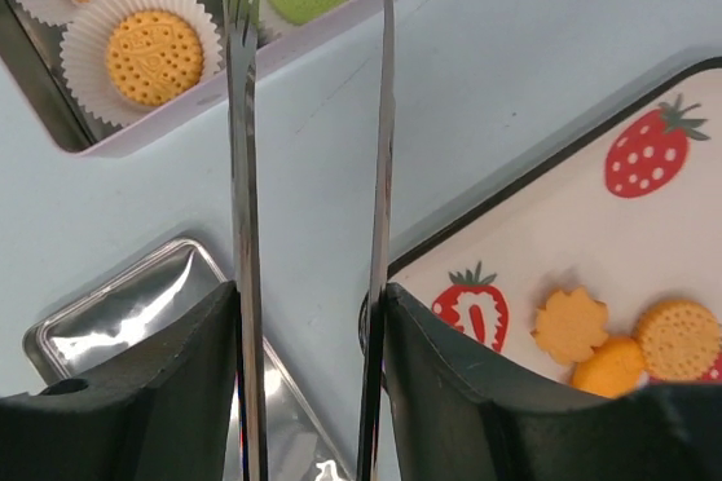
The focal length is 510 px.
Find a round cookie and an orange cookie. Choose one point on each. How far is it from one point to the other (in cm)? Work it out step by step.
Round cookie: at (154, 49), depth ~ 25.5 cm
Orange cookie: at (571, 321), depth ~ 27.7 cm
Difference across the image ~ 26.4 cm
Depth difference = 27.7 - 25.5 = 2.2 cm
Straight-line distance = sqrt(difference across the image**2 + depth difference**2) = sqrt(26.4**2 + 2.2**2) = 26.5 cm
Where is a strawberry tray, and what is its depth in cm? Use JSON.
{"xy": [616, 216], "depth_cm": 28.3}
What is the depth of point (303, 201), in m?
0.28
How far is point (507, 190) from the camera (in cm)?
26.5
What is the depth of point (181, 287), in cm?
28.4
